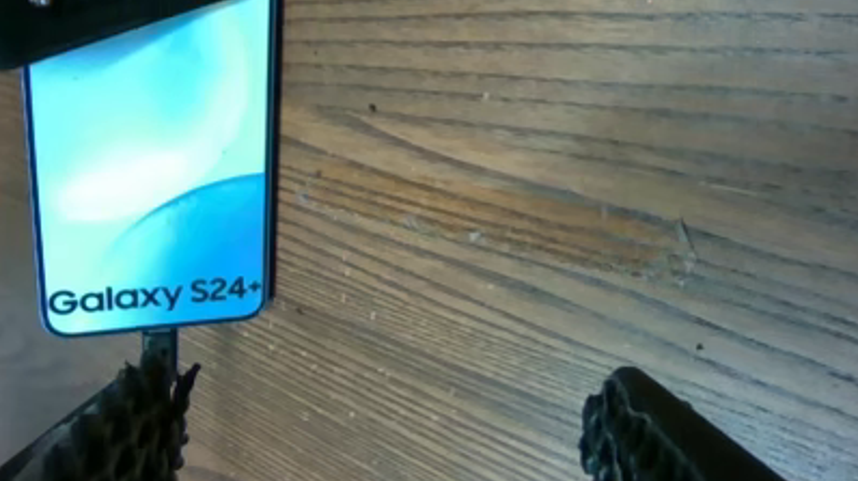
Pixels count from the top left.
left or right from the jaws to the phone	Left
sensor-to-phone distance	231mm
